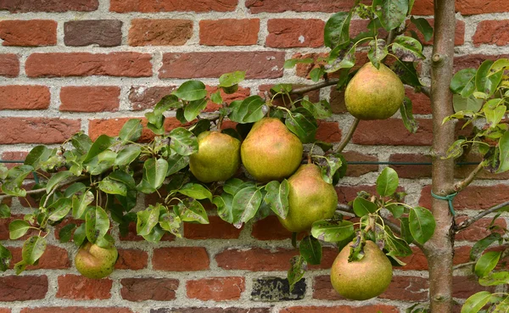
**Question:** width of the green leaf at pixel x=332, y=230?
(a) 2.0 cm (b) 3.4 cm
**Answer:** b

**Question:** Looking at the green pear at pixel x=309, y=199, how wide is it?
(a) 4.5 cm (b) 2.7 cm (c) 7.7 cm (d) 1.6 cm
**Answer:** c

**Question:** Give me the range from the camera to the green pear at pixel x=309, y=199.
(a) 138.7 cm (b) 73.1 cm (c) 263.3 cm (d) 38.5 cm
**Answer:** a

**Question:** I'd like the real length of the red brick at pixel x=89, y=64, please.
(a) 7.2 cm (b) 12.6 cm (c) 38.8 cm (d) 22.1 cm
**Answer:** d

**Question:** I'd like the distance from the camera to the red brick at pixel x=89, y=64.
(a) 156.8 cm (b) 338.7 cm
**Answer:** a

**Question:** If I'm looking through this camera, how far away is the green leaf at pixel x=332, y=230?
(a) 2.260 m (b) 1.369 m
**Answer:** b

